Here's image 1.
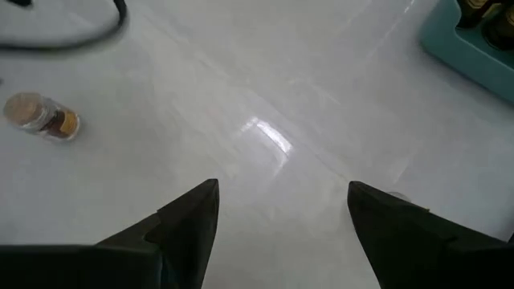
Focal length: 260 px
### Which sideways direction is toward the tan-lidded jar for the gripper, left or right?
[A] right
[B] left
[B]

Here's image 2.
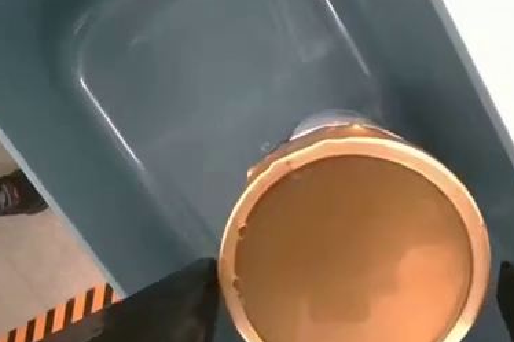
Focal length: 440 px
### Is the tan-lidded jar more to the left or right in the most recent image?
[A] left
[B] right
[B]

